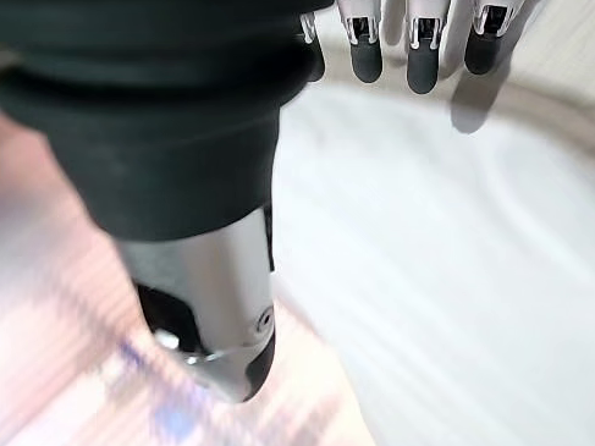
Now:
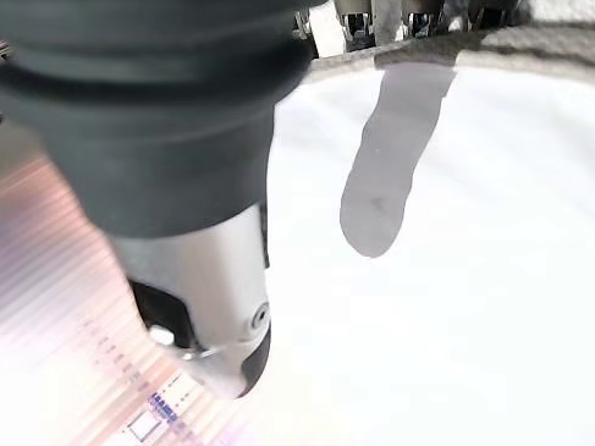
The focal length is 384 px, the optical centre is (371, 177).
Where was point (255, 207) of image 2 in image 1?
on the gripper
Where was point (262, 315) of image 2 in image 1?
on the gripper
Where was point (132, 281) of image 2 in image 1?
on the gripper
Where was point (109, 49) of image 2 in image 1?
on the gripper
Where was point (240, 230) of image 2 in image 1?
on the gripper
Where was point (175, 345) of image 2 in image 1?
on the gripper
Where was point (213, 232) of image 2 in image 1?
on the gripper
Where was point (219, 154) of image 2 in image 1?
on the gripper
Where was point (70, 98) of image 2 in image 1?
on the gripper
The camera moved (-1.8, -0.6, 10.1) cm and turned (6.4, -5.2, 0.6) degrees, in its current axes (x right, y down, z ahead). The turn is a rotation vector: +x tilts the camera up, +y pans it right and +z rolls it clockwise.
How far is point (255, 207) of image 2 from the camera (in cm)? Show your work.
Match in image 1: it moves with the camera, so can't triangulate
Depth ≈ 7.3 cm
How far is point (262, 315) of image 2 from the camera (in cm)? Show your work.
Match in image 1: it moves with the camera, so can't triangulate
Depth ≈ 8.8 cm
